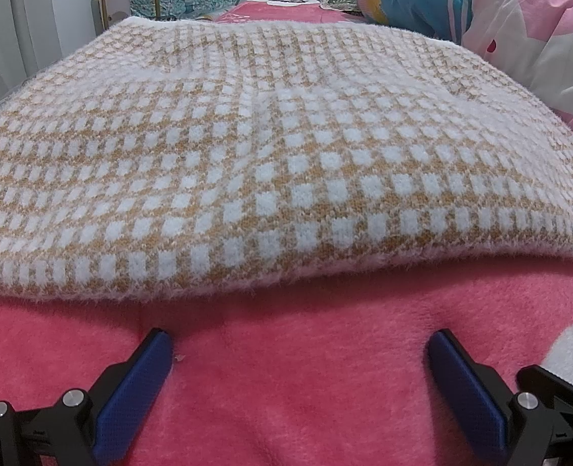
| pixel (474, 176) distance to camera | 10.4 centimeters. |
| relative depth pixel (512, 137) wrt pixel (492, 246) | 2.8 centimeters. |
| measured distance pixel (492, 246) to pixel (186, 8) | 255.6 centimeters. |
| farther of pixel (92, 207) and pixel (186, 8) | Pixel (186, 8). |
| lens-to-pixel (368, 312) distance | 10.4 centimeters. |
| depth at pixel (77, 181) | 10.7 centimeters. |
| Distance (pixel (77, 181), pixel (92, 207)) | 2.3 centimeters. |
